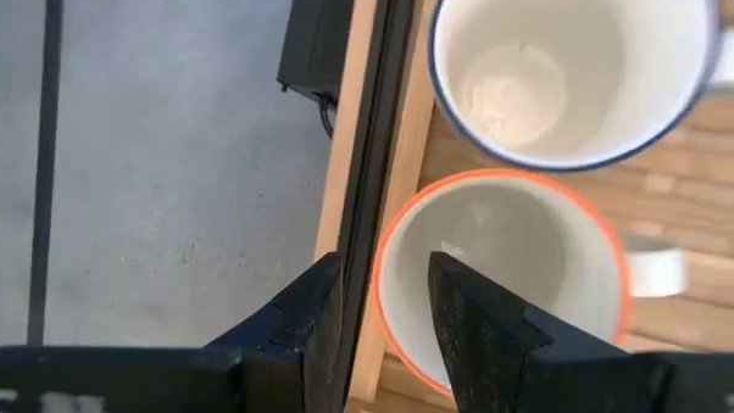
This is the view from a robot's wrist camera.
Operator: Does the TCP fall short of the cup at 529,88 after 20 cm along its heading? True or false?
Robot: false
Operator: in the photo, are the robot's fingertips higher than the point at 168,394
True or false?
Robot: true
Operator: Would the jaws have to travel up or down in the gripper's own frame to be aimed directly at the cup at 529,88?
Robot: up
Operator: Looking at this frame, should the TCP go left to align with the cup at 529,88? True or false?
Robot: false
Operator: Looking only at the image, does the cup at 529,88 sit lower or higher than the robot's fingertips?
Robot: higher
